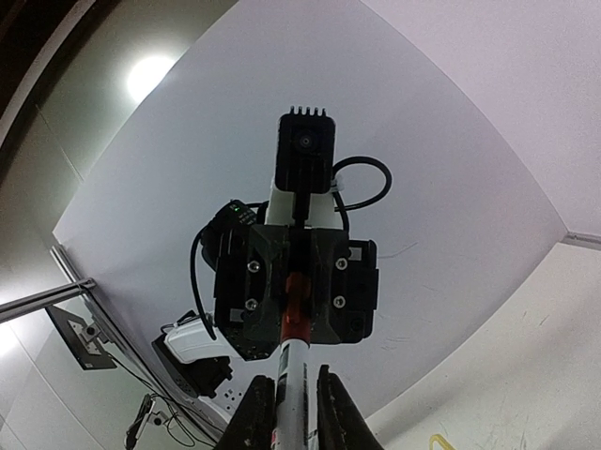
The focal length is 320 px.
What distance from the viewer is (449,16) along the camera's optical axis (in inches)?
17.56

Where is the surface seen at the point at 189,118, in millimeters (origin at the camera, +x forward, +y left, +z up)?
(700, 244, 252)

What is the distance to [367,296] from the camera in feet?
0.648

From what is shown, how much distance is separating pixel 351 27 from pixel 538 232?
0.652 metres

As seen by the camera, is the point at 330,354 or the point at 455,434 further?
the point at 330,354

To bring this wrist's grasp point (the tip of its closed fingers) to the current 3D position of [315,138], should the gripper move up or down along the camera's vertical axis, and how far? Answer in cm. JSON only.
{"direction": "up", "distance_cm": 10.5}

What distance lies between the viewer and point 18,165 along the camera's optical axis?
47.25 inches

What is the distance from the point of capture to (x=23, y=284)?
1241 mm

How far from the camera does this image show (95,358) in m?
0.694

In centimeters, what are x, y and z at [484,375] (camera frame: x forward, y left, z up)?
(49.1, -35.7, -28.0)

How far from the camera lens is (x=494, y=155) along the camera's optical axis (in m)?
0.622

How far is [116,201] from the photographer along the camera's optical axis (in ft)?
2.428

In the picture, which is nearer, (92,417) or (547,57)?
(547,57)

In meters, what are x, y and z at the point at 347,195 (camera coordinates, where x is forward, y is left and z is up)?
(0.673, -0.114, 0.065)

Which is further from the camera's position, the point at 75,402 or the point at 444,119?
the point at 75,402

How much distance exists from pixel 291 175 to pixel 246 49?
24.39 inches

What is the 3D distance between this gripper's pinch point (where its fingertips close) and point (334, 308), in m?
0.088

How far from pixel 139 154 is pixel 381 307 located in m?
0.676

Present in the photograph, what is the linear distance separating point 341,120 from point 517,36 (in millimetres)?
399

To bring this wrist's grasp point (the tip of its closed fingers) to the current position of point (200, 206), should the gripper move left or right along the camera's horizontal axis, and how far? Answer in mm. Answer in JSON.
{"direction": "left", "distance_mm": 211}

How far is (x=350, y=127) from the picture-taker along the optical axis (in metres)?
0.661

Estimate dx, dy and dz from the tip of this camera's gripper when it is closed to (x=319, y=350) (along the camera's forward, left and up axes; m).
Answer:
(0.606, -0.057, -0.231)

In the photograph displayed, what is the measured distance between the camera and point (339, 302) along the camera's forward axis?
0.182m

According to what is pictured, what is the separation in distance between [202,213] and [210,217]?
0.072 feet

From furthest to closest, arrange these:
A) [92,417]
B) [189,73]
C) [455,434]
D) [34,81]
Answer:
[92,417]
[34,81]
[189,73]
[455,434]

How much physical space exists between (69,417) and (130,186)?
1440 mm

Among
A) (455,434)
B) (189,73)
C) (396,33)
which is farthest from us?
(189,73)
